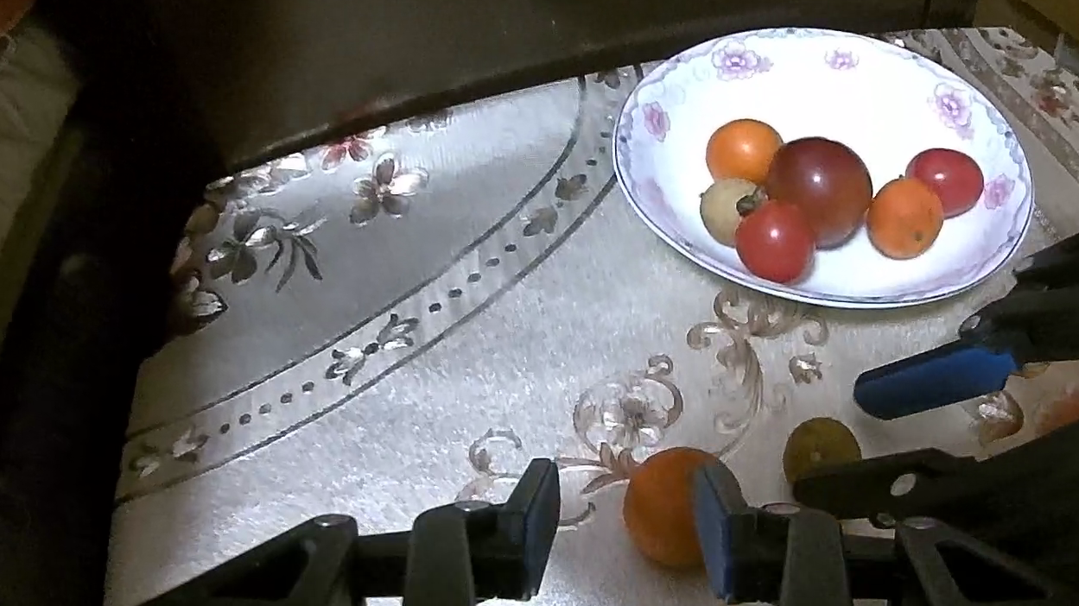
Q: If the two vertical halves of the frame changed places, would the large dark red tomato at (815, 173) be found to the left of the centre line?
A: yes
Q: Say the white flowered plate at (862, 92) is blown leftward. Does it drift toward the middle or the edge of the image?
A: the middle
